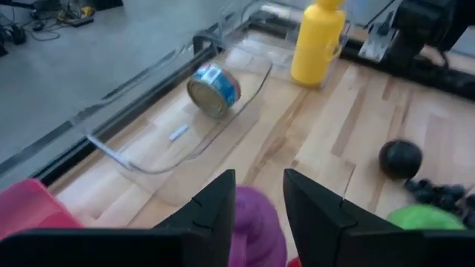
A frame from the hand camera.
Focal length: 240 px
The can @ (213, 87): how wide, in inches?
I'd put it at 3.0 in.
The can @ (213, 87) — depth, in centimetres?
The camera is 36.9 cm from the can @ (213, 87).
